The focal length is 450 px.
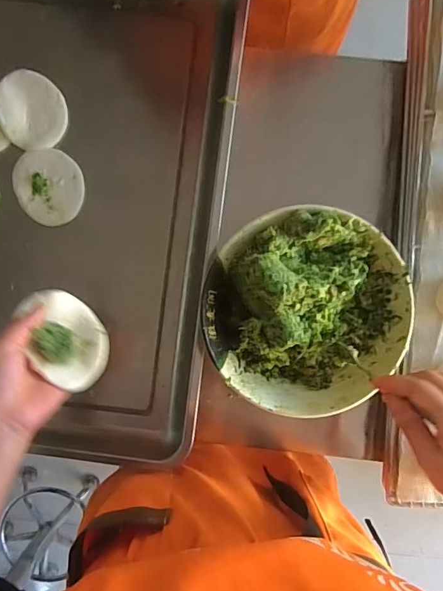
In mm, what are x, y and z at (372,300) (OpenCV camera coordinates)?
(163, 10, 514)

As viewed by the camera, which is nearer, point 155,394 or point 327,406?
point 327,406

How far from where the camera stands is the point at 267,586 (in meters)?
0.241

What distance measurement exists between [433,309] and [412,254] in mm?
66

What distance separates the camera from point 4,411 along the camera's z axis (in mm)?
348

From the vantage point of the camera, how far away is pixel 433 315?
52.7 centimetres

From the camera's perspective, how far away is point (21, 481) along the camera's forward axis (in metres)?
1.106

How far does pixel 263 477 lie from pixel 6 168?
49.1cm

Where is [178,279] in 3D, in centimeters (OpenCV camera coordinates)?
(-5.5, -1.6, 55.4)

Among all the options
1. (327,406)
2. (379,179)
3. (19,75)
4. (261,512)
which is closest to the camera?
(261,512)

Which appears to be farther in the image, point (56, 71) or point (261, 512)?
point (56, 71)

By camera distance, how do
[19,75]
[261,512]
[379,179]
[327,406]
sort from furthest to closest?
1. [379,179]
2. [19,75]
3. [327,406]
4. [261,512]

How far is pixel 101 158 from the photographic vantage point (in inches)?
21.99

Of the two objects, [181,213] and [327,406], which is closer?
[327,406]

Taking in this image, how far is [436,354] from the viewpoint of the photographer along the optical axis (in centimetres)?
51.9

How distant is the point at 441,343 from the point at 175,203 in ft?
1.135

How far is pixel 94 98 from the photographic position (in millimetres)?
562

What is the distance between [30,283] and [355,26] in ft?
4.304

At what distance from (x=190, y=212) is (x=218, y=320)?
14.5 centimetres

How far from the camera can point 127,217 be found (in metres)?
0.568

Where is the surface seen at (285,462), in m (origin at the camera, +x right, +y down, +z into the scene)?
(0.085, 0.226, 0.580)

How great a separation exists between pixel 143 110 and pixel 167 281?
20.8 centimetres

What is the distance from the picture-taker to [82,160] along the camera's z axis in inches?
21.76
